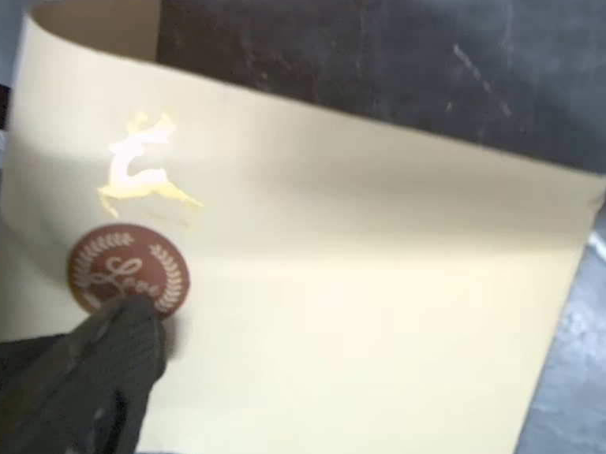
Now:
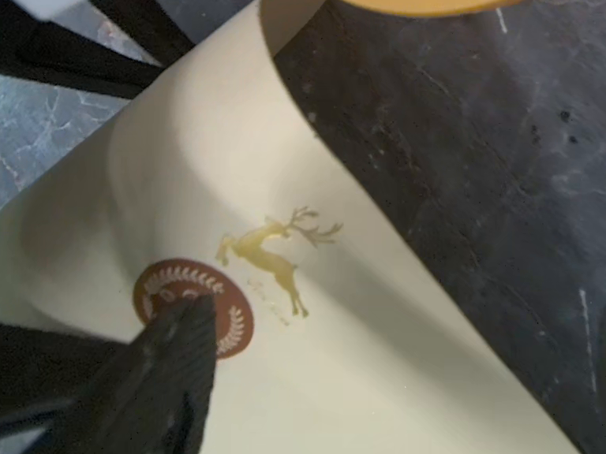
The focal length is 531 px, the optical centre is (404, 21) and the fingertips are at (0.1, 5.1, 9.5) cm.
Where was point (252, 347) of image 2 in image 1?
[193, 273]
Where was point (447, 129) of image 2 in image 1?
[296, 15]
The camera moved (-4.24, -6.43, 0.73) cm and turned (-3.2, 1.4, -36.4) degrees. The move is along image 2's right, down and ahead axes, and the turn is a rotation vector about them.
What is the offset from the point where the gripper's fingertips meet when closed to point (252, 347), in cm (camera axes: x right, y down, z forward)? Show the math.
Match in image 1: (193, 273)
Lens distortion: small
Corrected for the turn = (193, 273) rotated by (3.2, -1.4, 36.4) degrees = (83, 67)
Parallax in y = 67 − 347 = -280 px
Pixels from centre = 67 − 21 = 46 px
Depth = (focal length × move down − pixels from centre × move ahead) ÷ parallax = (531 × (-6.43) − 46 × 0.73) ÷ (-280) = (-3414.33 − 33.58) ÷ (-280) = -3447.91 ÷ (-280) = 12.3 cm
Right of the camera ≈ -3.5 cm
Down from the camera ≈ 7.1 cm
From the fingertips = (right, down, depth) − fingertips = (-3.5, 7.1, 12.3) − (0.1, 5.1, 9.5) = (-3.6, 2.0, 2.8) cm
Is that point where the fingertips would close? no
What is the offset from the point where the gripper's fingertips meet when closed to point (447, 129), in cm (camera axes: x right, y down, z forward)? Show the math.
Match in image 1: (296, 15)
Lens distortion: small
Corrected for the turn = (296, 15) rotated by (3.2, -1.4, 36.4) degrees = (317, -81)
Parallax in y = -81 − 129 = -210 px
Pixels from centre = -81 − 21 = -102 px
Depth = (focal length × move down − pixels from centre × move ahead) ÷ parallax = (531 × (-6.43) − (-102) × 0.73) ÷ (-210) = (-3414.33 − (-74.46)) ÷ (-210) = -3339.87 ÷ (-210) = 15.9 cm
Right of the camera ≈ 1.3 cm
Down from the camera ≈ 3.0 cm
From the fingertips = (right, down, depth) − fingertips = (1.3, 3.0, 15.9) − (0.1, 5.1, 9.5) = (1.2, -2.1, 6.4) cm
Is that point where the fingertips would close? no
